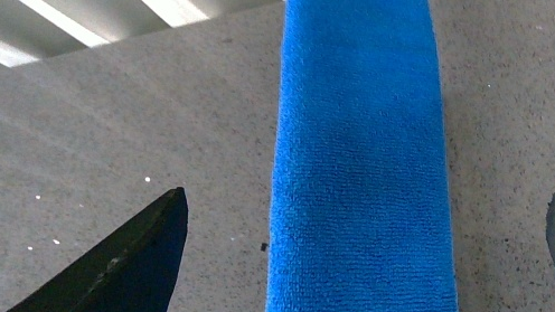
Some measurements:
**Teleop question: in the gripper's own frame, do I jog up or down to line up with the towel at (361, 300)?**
The gripper should go down.

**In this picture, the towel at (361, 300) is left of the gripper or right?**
Right, judging by the image.

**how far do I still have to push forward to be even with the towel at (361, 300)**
66 mm more.

